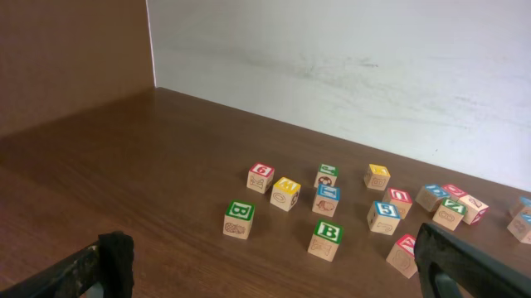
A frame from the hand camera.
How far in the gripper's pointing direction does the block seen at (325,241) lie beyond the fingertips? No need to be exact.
Approx. 6 inches
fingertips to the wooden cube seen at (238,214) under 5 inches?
Nope
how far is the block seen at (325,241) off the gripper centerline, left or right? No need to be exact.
3 inches to the right
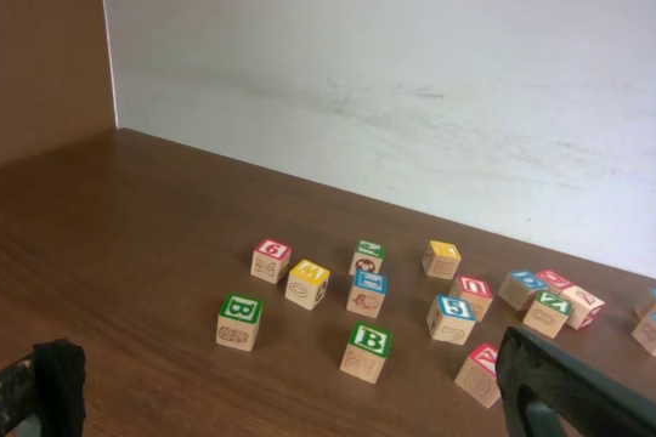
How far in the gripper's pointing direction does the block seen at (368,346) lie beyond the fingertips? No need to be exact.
Approx. 6 inches
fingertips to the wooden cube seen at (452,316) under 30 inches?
Yep
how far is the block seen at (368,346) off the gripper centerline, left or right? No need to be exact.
3 inches to the right
